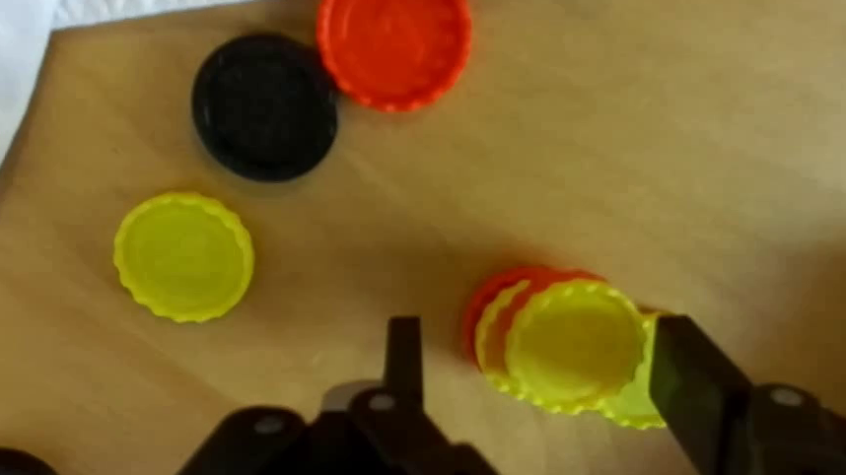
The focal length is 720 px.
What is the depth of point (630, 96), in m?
0.158
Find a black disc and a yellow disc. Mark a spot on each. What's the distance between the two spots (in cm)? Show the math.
Black disc: pixel (264, 93), depth ≈ 15.4 cm
Yellow disc: pixel (181, 242), depth ≈ 16.9 cm
Gap across the image ≈ 3.9 cm
Depth gap = 16.9 − 15.4 = 1.5 cm
Total distance = √(gap across the image² + depth gap²) = √(3.9² + 1.5²) = 4.2 cm
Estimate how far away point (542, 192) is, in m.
0.167
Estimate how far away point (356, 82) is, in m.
0.152
